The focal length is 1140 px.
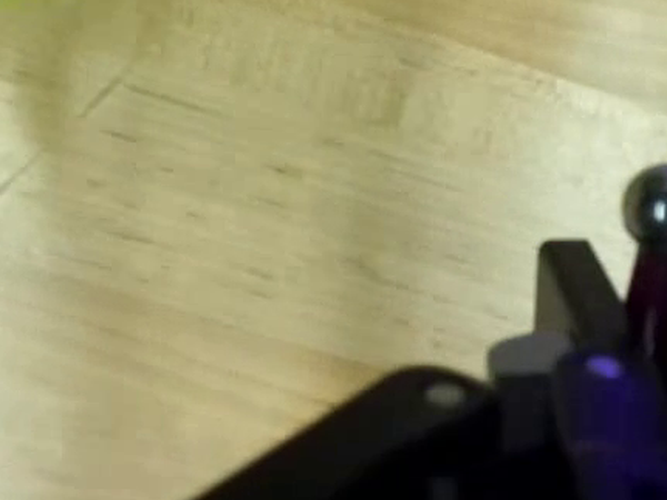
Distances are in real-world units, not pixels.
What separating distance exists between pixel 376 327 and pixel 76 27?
0.095 m

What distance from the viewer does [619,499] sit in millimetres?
96

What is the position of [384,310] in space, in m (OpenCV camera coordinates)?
(0.012, 0.014, 0.266)

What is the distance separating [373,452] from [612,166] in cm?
17.4

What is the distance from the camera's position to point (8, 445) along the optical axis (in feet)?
0.859

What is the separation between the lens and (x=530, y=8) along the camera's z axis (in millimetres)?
262

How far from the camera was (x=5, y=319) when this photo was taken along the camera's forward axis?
25.9 cm

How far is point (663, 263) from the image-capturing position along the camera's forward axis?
6.29 inches

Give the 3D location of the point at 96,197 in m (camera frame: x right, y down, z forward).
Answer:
(-0.052, -0.012, 0.258)

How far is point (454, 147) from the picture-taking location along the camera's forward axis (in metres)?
0.263

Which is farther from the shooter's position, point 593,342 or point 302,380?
point 302,380

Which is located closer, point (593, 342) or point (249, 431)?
point (593, 342)

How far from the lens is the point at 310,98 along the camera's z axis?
0.851 feet

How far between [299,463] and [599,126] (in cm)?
17.7

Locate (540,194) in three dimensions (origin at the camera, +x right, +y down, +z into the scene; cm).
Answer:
(4.9, -1.3, 26.6)

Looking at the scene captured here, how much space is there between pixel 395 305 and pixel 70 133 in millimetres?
83

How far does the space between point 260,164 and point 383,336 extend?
0.049m

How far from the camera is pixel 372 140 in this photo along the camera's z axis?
0.261 metres

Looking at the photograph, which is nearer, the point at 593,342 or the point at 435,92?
the point at 593,342

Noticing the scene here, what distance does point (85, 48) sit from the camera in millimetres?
254
